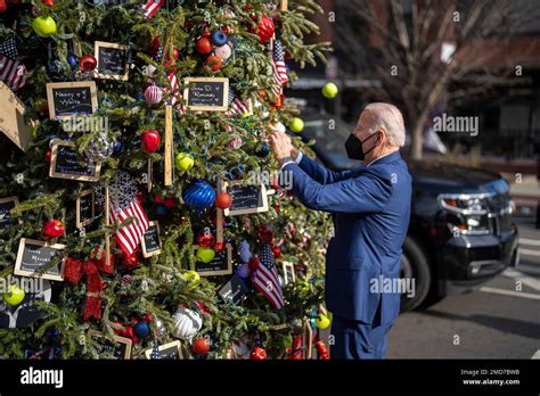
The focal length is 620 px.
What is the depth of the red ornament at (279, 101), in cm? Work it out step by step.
Edge pixels: (282, 93), (277, 109)
True size ≈ 11.1 cm
Size in the image = √((282 − 277)² + (109 − 93)²) = 17 px
Depth = focal length × true size / size in the image = 620 × 11.1 / 17 = 404.8 cm
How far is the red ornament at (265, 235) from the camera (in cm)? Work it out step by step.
Edge pixels: (265, 224), (265, 243)
True size ≈ 11.9 cm
Size in the image = 243 − 224 = 19 px
Depth = focal length × true size / size in the image = 620 × 11.9 / 19 = 388.3 cm
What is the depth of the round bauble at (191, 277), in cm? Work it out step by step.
Edge pixels: (183, 272), (200, 280)
True size ≈ 10.3 cm
Size in the image = √((200 − 183)² + (280 − 272)²) = 19 px
Depth = focal length × true size / size in the image = 620 × 10.3 / 19 = 336.1 cm
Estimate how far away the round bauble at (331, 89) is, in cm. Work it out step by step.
Edge pixels: (321, 90), (338, 90)
True size ≈ 12.5 cm
Size in the image = 338 − 321 = 17 px
Depth = focal length × true size / size in the image = 620 × 12.5 / 17 = 455.9 cm
